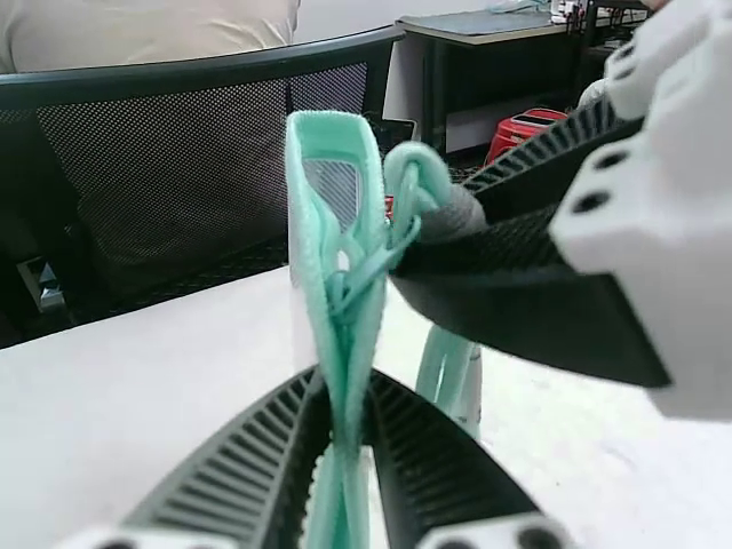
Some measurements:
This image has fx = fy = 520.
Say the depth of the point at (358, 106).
approx. 692 millimetres
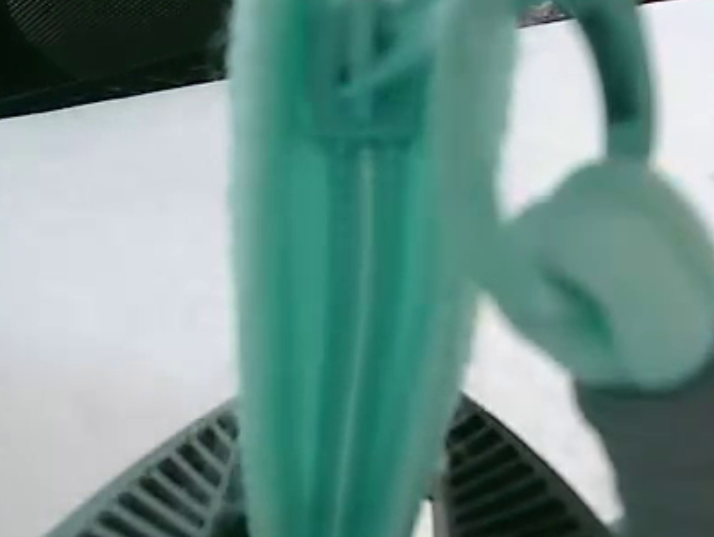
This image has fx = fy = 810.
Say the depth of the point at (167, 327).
approx. 309 millimetres
